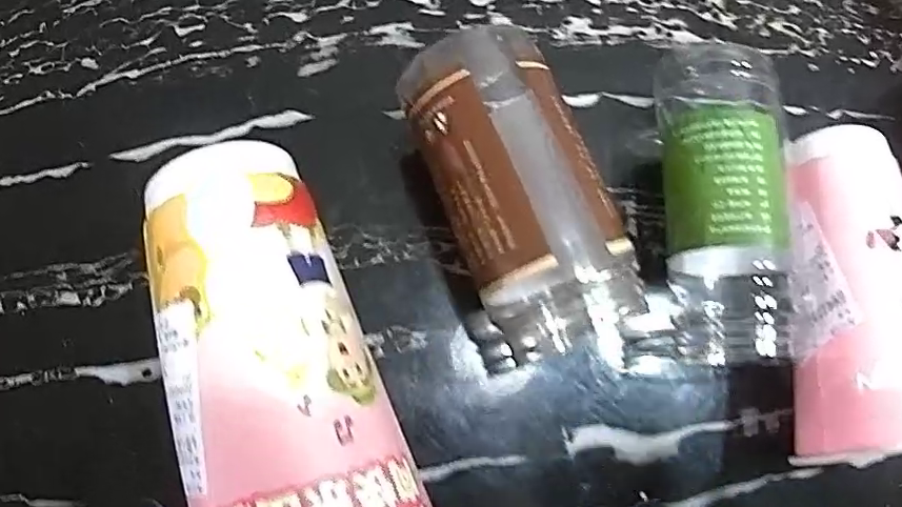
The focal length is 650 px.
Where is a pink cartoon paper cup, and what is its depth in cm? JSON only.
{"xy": [294, 386], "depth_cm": 19.0}
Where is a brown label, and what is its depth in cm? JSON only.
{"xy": [515, 186], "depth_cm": 21.5}
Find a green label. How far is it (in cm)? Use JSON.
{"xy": [720, 197], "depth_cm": 22.3}
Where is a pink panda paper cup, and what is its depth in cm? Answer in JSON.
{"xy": [873, 302], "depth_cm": 20.3}
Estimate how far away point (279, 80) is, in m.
0.281
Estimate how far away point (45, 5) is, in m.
0.285
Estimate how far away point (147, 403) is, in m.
0.261
